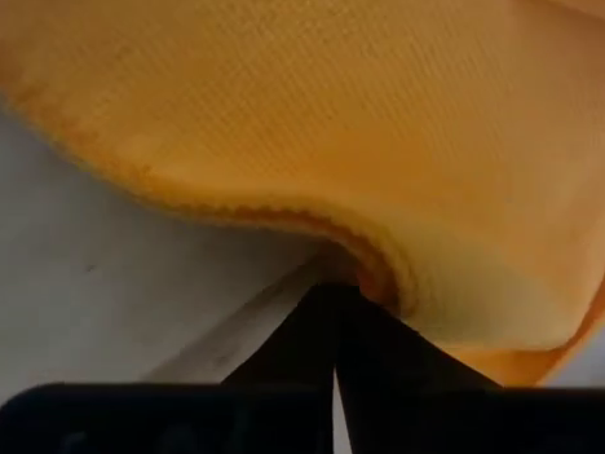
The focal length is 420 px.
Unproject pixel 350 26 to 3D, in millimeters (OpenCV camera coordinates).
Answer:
(10, -43, 89)

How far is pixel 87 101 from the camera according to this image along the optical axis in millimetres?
77

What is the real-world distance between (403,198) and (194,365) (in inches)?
2.63

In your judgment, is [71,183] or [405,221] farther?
[405,221]

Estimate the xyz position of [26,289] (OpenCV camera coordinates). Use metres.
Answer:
(-0.057, 0.013, 0.085)

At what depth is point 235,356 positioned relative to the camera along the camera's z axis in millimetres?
107

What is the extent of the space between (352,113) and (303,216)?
2.6 cm

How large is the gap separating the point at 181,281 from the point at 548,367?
0.124 metres

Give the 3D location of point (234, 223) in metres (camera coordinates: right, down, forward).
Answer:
(-0.015, -0.001, 0.096)

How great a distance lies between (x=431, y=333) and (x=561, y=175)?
60 mm

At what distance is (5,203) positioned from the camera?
0.259 ft

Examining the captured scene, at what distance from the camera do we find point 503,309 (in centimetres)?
11.7

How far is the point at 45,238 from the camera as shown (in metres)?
0.083

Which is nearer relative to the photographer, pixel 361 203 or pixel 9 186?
pixel 9 186

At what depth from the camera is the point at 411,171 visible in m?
0.104

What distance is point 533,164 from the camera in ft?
0.380

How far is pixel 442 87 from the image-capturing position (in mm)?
100

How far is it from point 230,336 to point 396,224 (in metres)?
0.050

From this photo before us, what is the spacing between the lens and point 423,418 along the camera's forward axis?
0.170 feet

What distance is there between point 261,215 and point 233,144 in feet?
0.054
